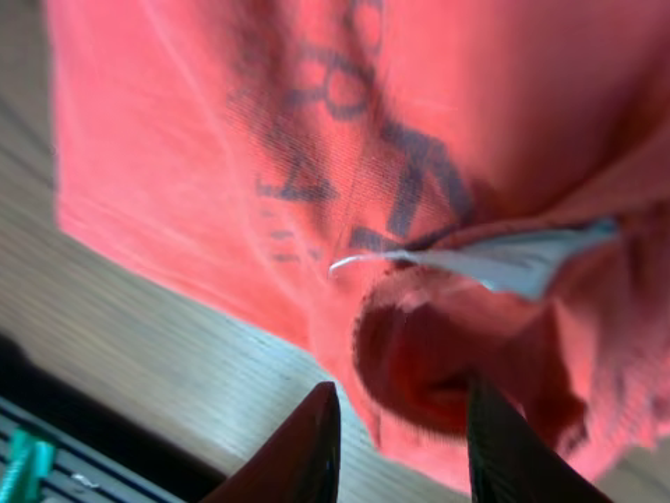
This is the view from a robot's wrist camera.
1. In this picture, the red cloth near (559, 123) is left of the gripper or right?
right
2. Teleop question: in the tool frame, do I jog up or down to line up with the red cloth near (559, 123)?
up
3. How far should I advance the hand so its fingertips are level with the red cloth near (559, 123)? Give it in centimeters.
7.1 cm
